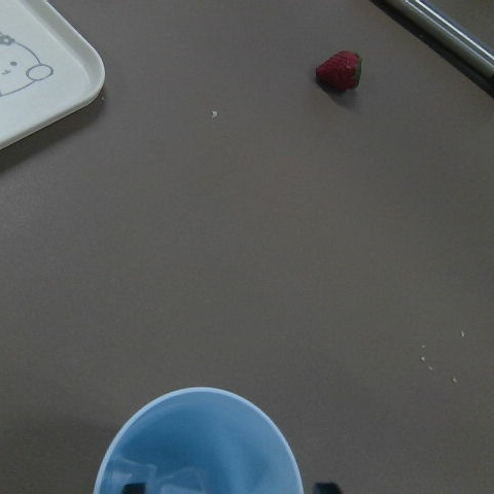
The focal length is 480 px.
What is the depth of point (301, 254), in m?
0.327
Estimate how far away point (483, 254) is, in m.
0.383
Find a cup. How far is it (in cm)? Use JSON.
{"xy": [207, 437], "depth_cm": 21.2}
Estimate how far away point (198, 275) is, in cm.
29.6
